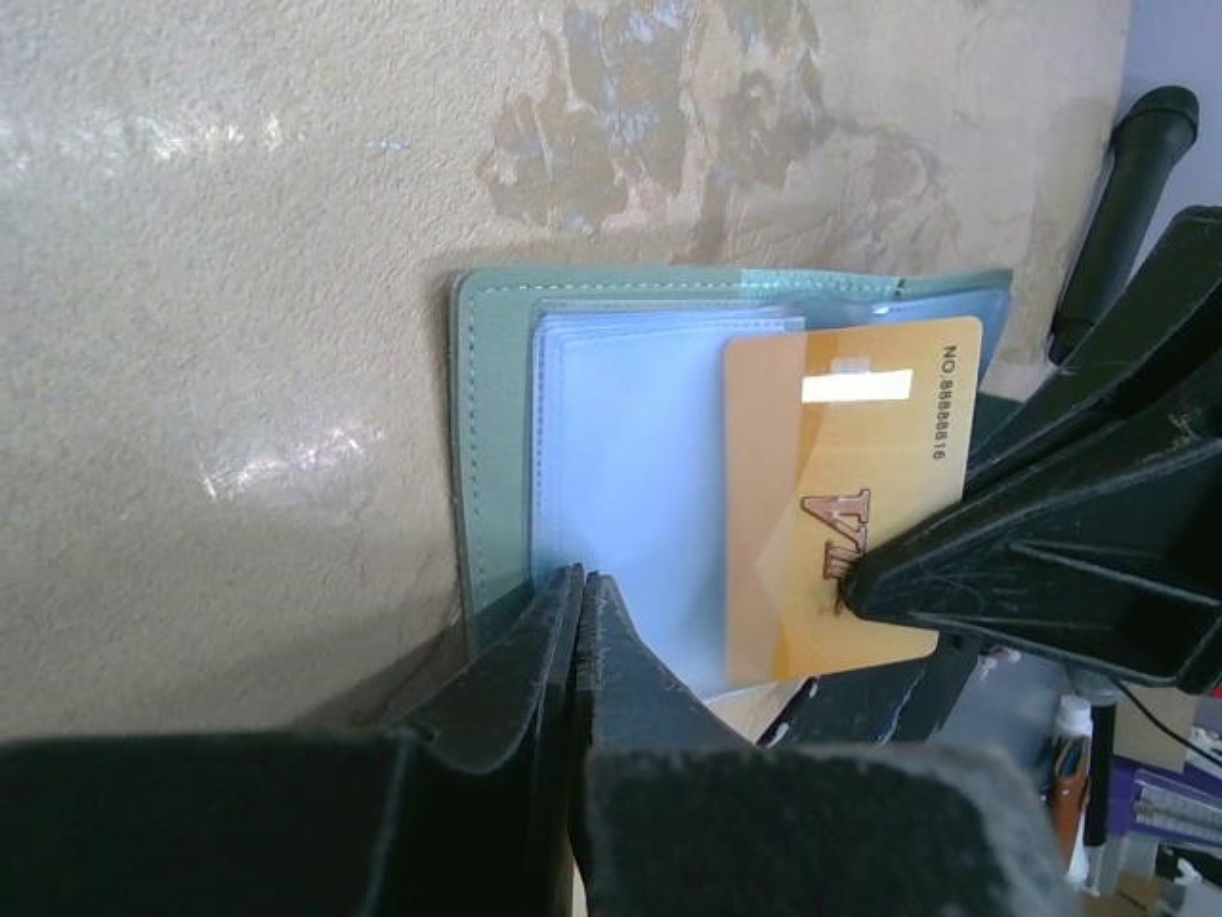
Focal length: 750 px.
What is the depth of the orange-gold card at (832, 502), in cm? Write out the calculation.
Physical span ≈ 5.1 cm
Endpoints: (726, 504), (954, 501)
Apparent span = √((954 − 726)² + (504 − 501)²) = 228 px
Depth = focal length × physical span / apparent span = 750 × 5.1 / 228 = 16.8 cm
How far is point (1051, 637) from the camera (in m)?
0.17
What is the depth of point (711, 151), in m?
0.17
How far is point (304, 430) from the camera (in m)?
0.11
